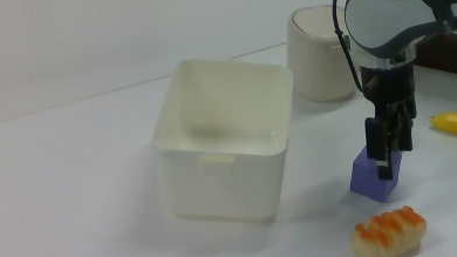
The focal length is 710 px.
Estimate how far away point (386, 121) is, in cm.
99.3
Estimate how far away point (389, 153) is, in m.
0.999
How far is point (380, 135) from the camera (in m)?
0.971
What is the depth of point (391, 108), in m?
1.002
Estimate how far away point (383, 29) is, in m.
0.806
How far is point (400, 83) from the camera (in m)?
0.979
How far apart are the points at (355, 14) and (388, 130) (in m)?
0.246
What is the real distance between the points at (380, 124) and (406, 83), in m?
0.069
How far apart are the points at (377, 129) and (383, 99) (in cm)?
4.5
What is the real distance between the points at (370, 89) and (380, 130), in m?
0.060
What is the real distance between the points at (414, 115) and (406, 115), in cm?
4.9
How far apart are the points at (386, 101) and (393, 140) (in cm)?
5.7
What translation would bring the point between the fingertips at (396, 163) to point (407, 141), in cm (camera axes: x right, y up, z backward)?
1.9, 3.1, -2.9
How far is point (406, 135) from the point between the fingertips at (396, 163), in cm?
5.0
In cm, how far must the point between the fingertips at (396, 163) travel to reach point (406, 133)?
5.2
